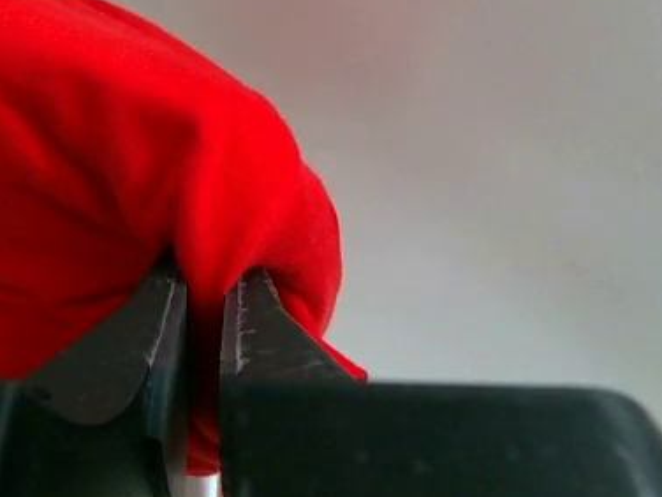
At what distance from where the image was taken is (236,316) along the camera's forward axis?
10.5 centimetres

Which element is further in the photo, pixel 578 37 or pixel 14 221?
pixel 578 37

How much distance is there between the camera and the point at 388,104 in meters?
0.45

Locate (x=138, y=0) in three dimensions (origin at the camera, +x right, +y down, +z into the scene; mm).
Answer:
(-130, -167, 444)

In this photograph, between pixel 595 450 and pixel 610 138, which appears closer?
pixel 595 450

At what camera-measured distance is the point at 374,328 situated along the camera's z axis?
551 millimetres

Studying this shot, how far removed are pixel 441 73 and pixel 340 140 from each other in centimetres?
8.0

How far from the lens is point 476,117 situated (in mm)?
439

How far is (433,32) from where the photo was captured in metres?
0.41

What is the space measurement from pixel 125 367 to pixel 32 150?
53mm

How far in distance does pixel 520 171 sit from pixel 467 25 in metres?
0.10

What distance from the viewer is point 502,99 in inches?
16.93

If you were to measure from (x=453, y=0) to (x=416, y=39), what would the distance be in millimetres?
31

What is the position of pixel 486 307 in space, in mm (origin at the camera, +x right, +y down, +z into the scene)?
(109, 41, 512)

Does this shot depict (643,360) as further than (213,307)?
Yes

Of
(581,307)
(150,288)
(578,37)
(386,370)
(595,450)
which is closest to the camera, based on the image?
(595,450)

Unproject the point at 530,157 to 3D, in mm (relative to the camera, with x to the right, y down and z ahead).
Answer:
(123, -57, 446)

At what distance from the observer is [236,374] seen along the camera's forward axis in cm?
8.1

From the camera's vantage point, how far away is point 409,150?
460mm

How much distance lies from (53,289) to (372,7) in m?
0.33

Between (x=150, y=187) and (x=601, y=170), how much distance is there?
0.38 m

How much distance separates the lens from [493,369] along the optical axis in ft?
1.77

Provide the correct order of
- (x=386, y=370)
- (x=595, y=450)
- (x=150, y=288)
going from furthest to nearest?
1. (x=386, y=370)
2. (x=150, y=288)
3. (x=595, y=450)
